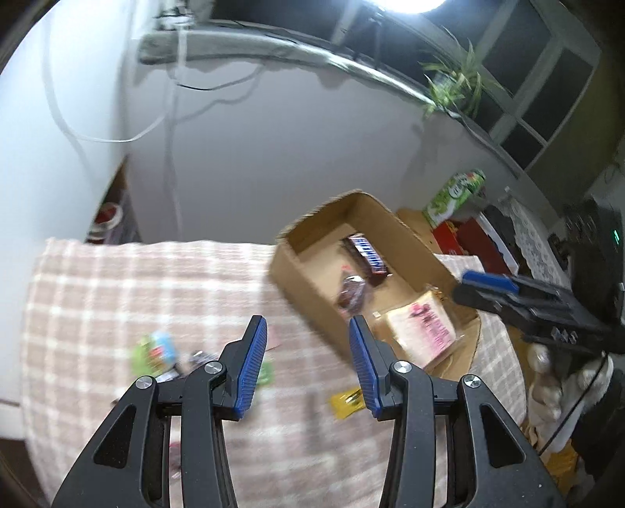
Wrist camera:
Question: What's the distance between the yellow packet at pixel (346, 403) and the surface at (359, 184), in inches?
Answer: approx 27.4 inches

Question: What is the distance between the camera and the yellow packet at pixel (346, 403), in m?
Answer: It's about 0.212 metres away.

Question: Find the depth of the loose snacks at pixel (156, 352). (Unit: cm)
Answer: Its depth is about 16.9 centimetres.

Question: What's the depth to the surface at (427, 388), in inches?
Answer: Depth: 2.5 inches.

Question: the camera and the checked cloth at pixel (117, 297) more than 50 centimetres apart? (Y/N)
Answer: N

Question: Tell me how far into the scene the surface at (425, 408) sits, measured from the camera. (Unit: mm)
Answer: The depth is 55 millimetres.

